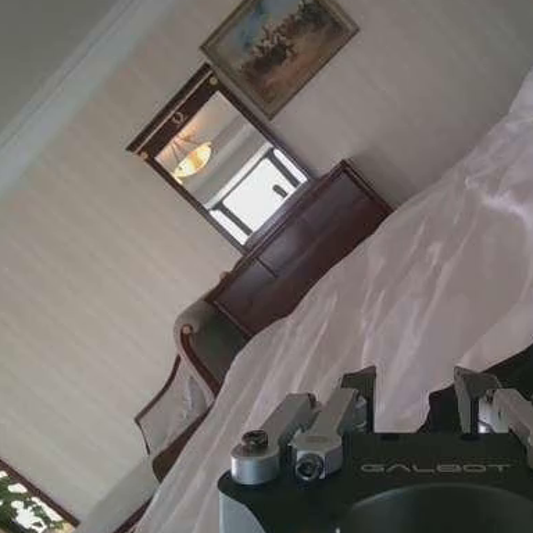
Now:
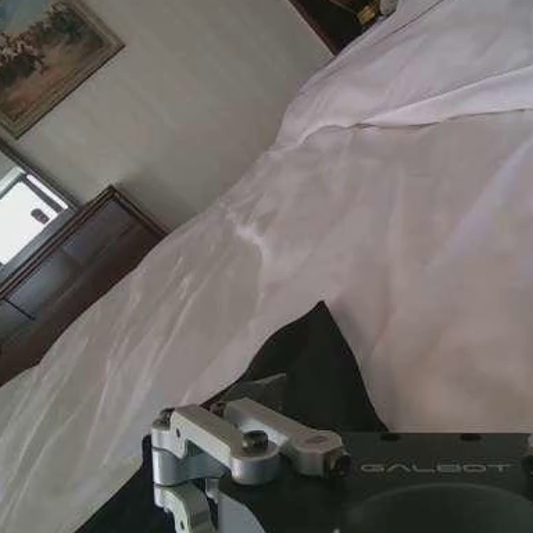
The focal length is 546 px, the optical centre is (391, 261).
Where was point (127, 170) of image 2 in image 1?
[356, 146]
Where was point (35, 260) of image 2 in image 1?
[280, 226]
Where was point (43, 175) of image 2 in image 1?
[288, 151]
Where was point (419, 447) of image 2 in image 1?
on the gripper
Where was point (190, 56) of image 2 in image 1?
[417, 34]
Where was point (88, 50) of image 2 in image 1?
[328, 37]
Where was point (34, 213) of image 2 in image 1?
[274, 187]
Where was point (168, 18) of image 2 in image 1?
out of view
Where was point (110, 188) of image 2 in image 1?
[342, 162]
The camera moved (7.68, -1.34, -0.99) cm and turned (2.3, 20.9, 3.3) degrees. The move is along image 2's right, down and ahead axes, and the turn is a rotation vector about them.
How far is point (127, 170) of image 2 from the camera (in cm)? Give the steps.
In image 1: (356, 146)
Lens distortion: small
With the camera's turn undone = (356, 146) rotated by (-2.3, -20.9, -3.3) degrees = (136, 167)
Shift in x = 136 − 127 = 9 px, too small to triangulate
Estimated depth ≈ 322.3 cm
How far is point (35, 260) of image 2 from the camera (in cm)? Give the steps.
In image 1: (280, 226)
Lens distortion: small
With the camera's turn undone = (280, 226) rotated by (-2.3, -20.9, -3.3) degrees = (44, 258)
Shift in x = 44 − 35 = 9 px, too small to triangulate
Estimated depth ≈ 270.7 cm
